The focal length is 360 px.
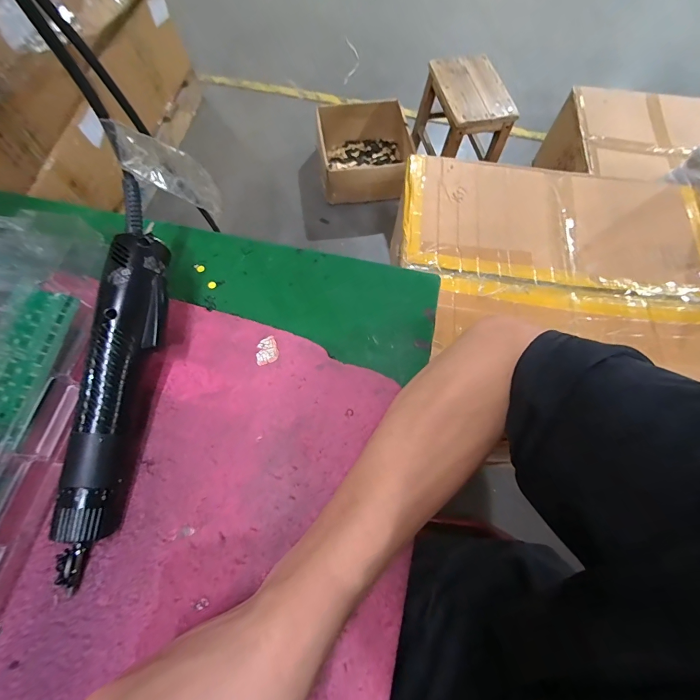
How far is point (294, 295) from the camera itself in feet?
1.02

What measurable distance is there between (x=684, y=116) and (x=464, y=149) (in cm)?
67.2

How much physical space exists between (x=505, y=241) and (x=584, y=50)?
190.9 cm

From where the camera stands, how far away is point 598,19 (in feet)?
5.78

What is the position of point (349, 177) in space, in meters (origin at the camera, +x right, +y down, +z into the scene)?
(-0.002, -0.584, 1.227)

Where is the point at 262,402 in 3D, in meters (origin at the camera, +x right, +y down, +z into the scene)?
(-0.064, 0.039, 0.265)

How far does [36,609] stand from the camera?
0.716 feet

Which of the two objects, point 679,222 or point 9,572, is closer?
point 9,572

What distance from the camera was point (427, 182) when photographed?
2.201 ft

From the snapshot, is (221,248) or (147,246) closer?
(147,246)

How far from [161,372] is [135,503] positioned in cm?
9.1

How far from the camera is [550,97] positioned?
1.76 metres

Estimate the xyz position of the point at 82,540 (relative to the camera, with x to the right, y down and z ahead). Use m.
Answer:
(-0.161, 0.114, 0.218)

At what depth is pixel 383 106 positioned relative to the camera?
1330mm

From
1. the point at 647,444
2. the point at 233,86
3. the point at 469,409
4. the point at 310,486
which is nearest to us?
the point at 647,444

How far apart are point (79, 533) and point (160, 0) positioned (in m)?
1.63

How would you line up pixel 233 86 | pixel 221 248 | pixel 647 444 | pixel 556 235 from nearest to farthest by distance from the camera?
pixel 647 444
pixel 221 248
pixel 556 235
pixel 233 86

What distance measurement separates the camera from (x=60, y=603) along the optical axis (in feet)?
0.71

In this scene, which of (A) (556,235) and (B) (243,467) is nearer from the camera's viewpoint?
(B) (243,467)

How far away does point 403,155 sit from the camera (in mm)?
1384

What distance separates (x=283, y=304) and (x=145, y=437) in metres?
0.14

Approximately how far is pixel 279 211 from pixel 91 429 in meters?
1.19

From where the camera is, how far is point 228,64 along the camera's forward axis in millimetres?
1555
